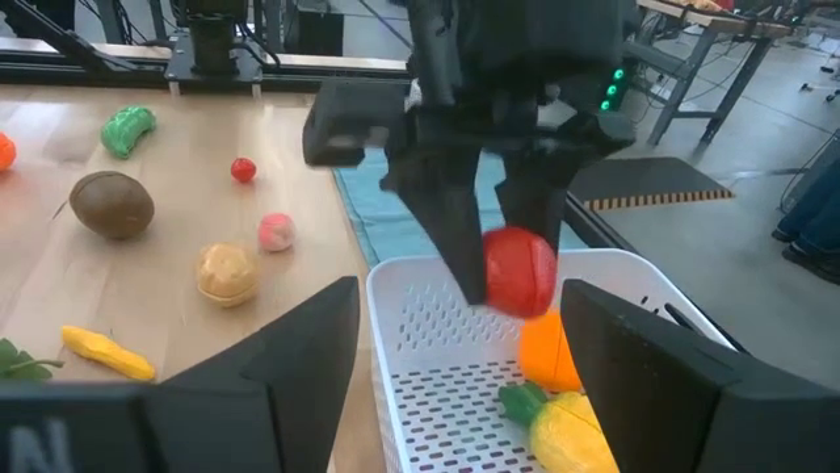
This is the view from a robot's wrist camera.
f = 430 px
1. Which way is the red toy strawberry at <520, 258>, left or right of the gripper jaws?
[A] right [B] left
A
2. How far must the jaws travel forward to reach the level of the red toy strawberry at <520, 258>?
[A] 3.4 in [B] 6.9 in
A
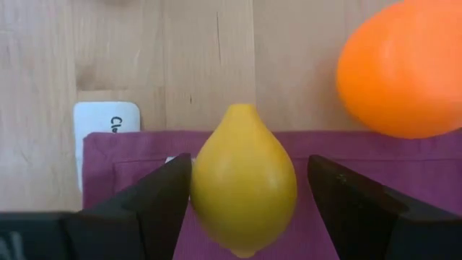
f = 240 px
3. Which way is the orange at <400, 69>, left or right of the gripper jaws?
[A] left [B] right
B
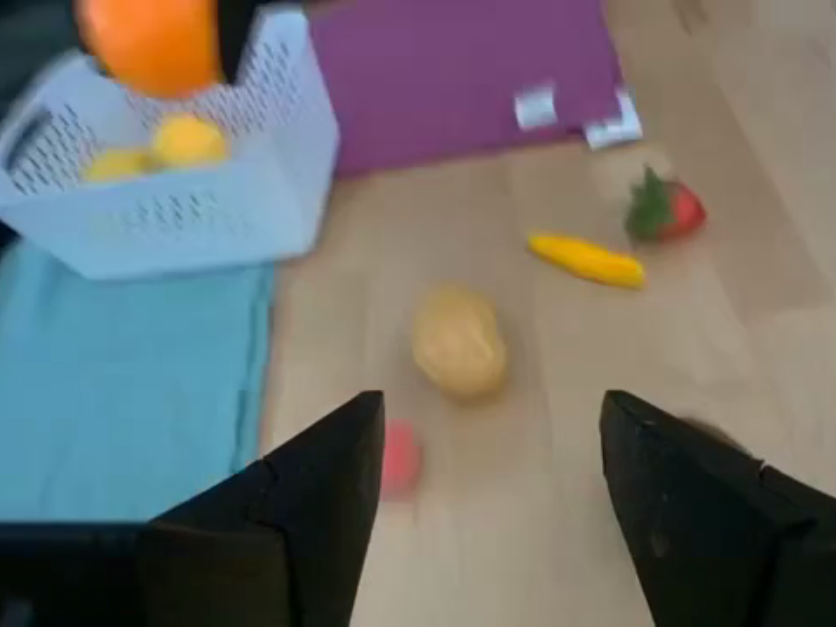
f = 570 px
4. Which way is the small red-and-green toy strawberry, left or right of the gripper jaws?
[A] right [B] left
A
